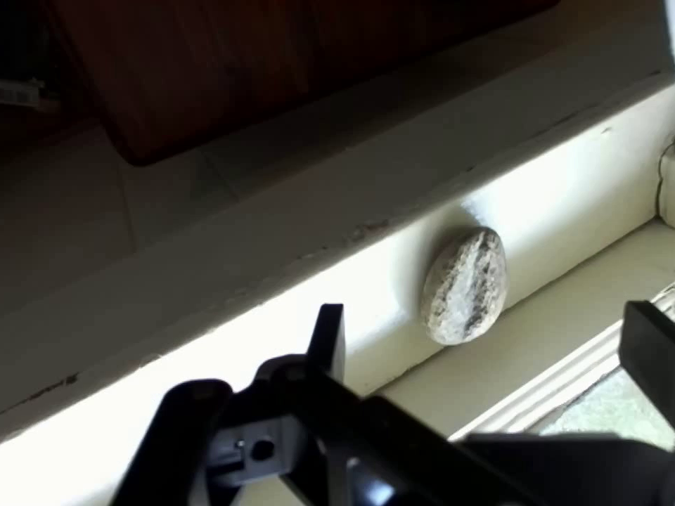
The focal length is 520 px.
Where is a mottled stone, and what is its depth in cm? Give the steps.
Pixel: (466, 283)
Endpoints: (449, 344), (483, 227)
Size in the image = √((483 − 449)² + (344 − 227)²) = 122 px
Physical size ≈ 5.7 cm
Distance from the camera = focal length × physical size / size in the image = 520 × 5.7 / 122 = 24.3 cm
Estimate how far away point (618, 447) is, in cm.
9.3
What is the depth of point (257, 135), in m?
0.510
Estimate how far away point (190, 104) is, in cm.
33.8
